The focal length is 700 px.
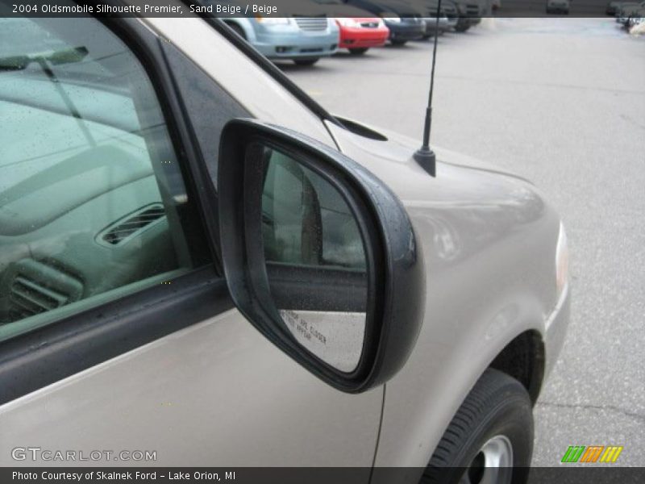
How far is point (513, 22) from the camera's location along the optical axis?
30.4 meters

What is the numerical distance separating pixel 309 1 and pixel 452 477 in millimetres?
10241

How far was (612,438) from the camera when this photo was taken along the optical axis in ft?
9.76

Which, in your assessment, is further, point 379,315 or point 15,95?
point 15,95

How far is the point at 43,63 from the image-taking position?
1.25 meters

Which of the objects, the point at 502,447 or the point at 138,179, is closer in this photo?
the point at 138,179

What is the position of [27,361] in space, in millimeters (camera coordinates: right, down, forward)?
(-441, 179, 1050)

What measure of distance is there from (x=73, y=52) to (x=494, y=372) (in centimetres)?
137

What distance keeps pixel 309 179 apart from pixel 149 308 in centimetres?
35

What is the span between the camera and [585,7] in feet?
86.1

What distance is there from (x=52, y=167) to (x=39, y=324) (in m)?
0.29

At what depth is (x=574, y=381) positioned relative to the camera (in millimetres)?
3391

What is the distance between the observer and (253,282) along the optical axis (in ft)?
4.08

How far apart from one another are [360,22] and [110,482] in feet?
46.6

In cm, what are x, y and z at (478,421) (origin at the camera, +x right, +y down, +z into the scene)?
(41, 47, 184)

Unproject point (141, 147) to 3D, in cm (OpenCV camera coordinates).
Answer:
(-33, -17, 130)

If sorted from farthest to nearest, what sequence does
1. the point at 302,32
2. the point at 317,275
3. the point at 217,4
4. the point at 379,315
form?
1. the point at 302,32
2. the point at 217,4
3. the point at 317,275
4. the point at 379,315

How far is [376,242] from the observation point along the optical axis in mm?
993

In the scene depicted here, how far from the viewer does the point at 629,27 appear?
70.1 feet

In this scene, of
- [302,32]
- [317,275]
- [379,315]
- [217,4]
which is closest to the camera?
[379,315]

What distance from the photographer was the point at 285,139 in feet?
3.52

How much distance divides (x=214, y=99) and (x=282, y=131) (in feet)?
0.91
